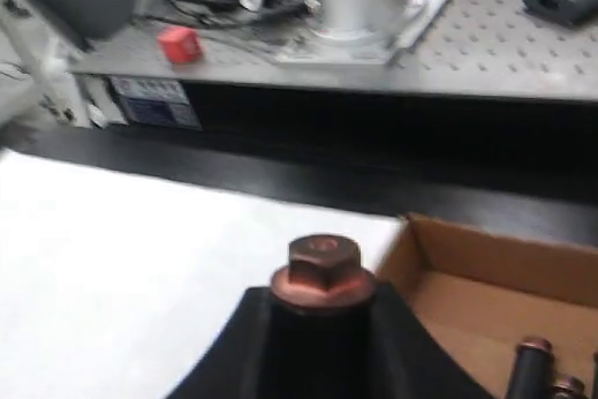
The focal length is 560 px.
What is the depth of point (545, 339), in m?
0.33
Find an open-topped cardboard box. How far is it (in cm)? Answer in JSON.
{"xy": [522, 258], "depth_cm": 35.2}
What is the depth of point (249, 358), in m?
0.09
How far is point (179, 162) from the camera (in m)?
0.59
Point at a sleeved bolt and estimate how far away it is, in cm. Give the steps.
Pixel: (320, 263)
Endpoints: (278, 355), (364, 355)
Apparent size = 364 − 278 = 86 px
Actual size ≈ 1.6 cm
Depth = focal length × actual size / apparent size = 560 × 1.6 / 86 = 10.4 cm
